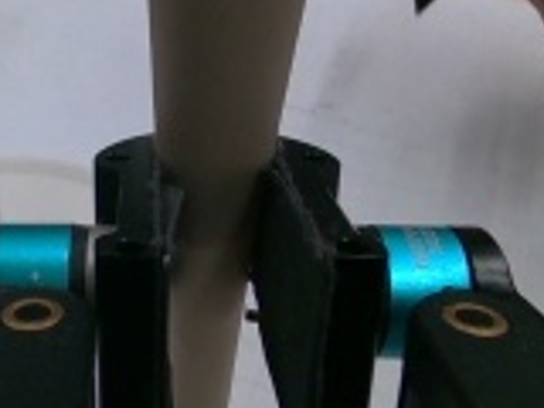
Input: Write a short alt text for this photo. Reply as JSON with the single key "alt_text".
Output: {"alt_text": "A pale, smooth object between the black jaws of a gripper with bright blue metallic parts, against a light background."}
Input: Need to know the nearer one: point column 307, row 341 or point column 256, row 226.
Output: point column 307, row 341
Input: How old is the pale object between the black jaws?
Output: Can't tell from the photo.
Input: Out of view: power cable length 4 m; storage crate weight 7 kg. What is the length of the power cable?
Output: 4 m
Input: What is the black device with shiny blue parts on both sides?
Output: A gripper
